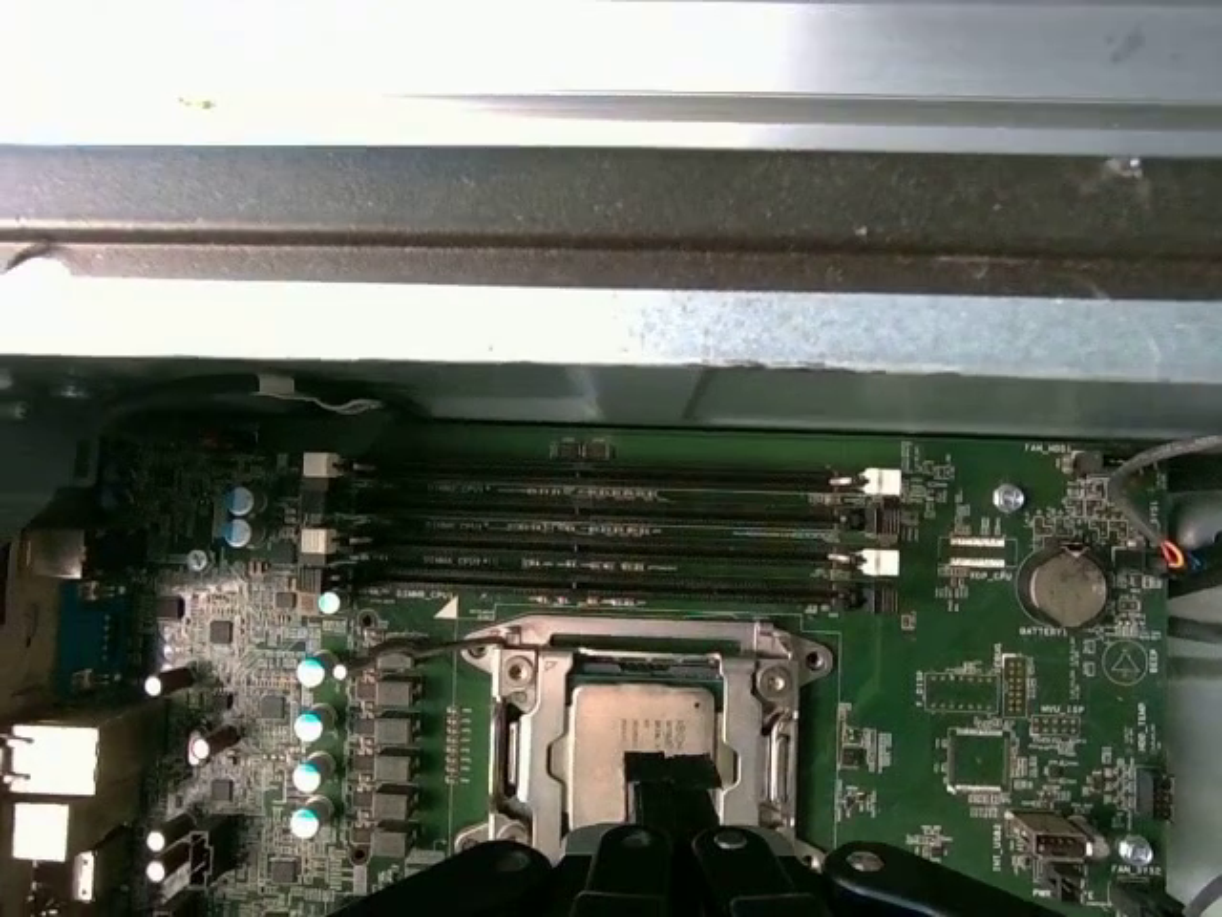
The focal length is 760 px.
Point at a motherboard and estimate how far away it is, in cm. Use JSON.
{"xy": [409, 648], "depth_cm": 21.0}
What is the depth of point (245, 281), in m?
0.066
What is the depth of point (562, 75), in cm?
24.2
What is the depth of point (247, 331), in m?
0.067
